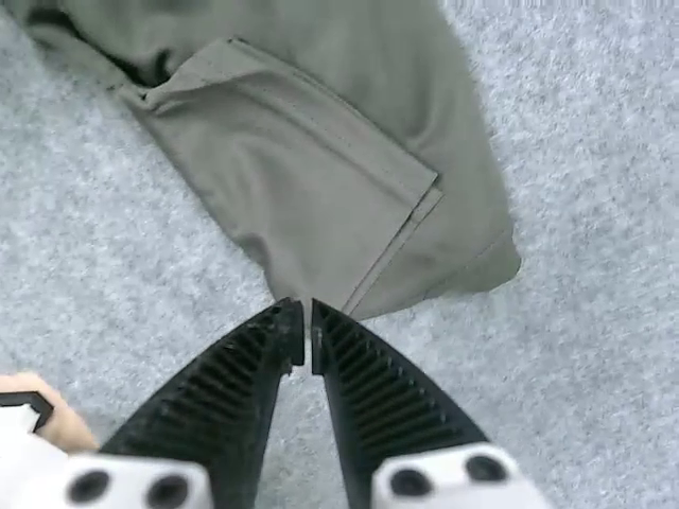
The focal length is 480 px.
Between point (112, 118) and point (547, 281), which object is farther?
point (547, 281)

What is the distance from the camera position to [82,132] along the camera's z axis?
8.32 inches

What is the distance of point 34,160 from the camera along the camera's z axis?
0.214m

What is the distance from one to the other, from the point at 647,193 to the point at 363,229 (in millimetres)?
142

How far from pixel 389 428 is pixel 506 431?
23.3cm

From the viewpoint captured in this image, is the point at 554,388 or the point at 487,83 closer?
the point at 487,83

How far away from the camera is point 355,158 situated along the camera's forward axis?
0.223m

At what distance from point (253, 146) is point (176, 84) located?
4.0 centimetres

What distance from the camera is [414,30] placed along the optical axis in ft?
0.674

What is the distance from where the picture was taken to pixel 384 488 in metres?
0.073

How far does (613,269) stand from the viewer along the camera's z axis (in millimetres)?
254

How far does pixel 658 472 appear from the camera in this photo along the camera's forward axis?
0.310 meters

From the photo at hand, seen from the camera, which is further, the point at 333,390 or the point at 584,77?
the point at 584,77

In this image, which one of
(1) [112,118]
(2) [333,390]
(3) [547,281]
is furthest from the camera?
(3) [547,281]

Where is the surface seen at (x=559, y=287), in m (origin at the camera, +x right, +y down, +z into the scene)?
(0.120, 0.021, 0.256)

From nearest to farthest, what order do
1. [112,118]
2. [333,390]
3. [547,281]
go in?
1. [333,390]
2. [112,118]
3. [547,281]

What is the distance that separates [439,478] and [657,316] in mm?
252

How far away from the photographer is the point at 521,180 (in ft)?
0.766

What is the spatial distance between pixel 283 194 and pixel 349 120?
0.045 m

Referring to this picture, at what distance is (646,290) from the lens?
26.0 cm

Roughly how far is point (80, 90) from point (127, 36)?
31 millimetres

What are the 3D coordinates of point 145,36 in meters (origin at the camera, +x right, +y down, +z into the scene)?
(-0.077, -0.088, 0.200)

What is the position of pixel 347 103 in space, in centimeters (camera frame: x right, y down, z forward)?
(0.6, -6.4, 21.4)
